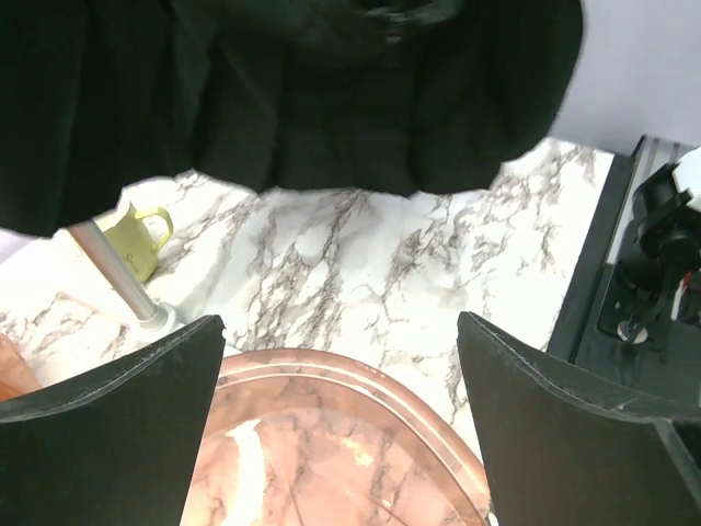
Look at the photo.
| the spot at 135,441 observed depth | 9.2 cm |
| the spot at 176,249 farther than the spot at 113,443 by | 53.7 cm |
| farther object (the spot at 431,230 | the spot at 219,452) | the spot at 431,230 |
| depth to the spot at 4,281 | 60.5 cm |
